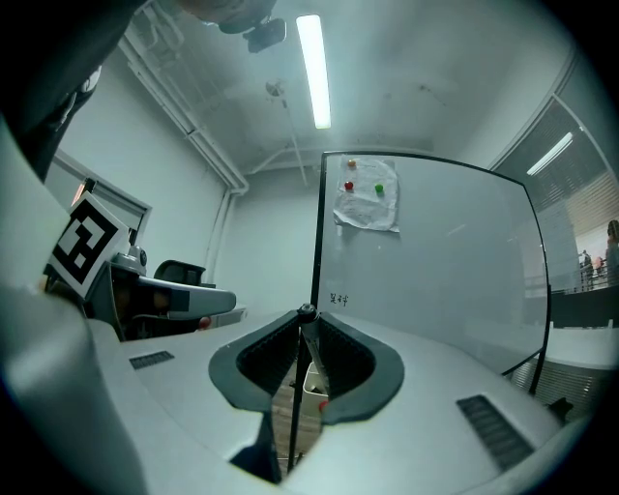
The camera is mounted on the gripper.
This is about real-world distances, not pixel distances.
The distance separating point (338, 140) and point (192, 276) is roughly 2748 millimeters.
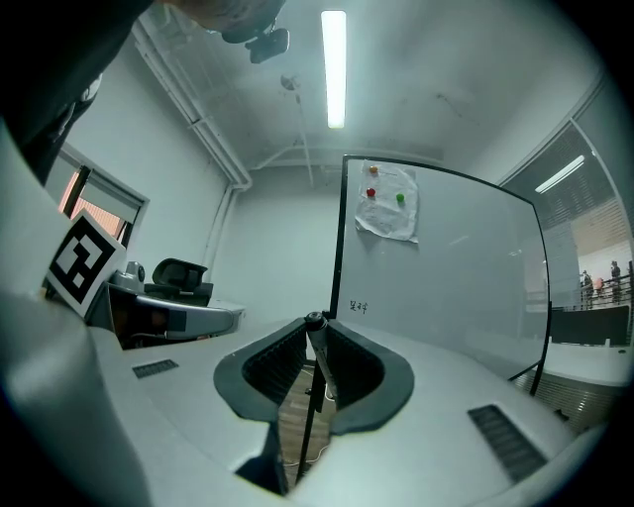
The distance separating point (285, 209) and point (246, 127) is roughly 1561 millimeters.
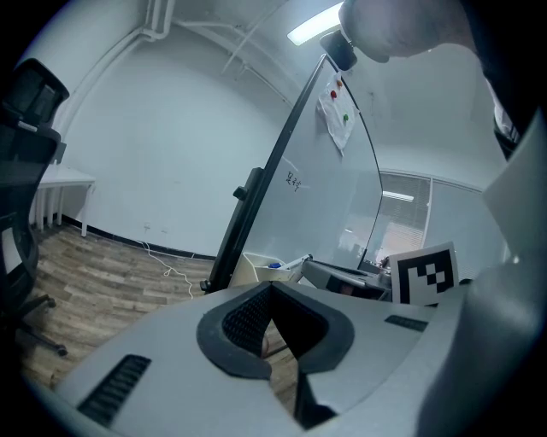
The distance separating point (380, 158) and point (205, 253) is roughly 3256 millimeters.
